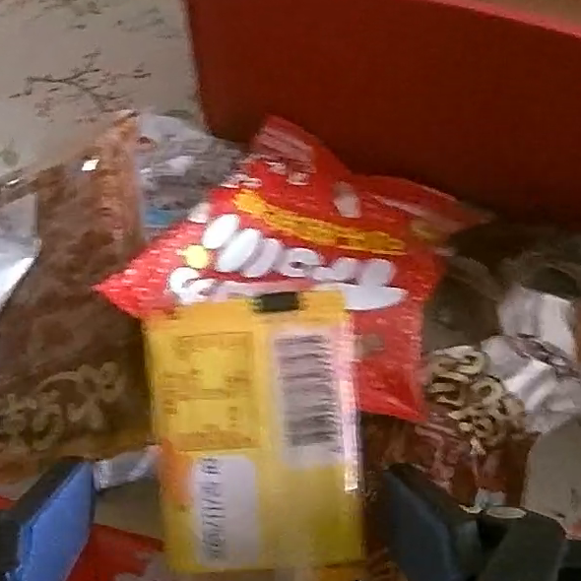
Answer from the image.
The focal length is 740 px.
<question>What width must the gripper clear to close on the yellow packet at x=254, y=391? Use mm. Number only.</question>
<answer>41</answer>
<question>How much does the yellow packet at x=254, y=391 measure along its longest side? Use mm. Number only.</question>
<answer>58</answer>
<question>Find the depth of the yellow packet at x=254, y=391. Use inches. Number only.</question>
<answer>6.1</answer>
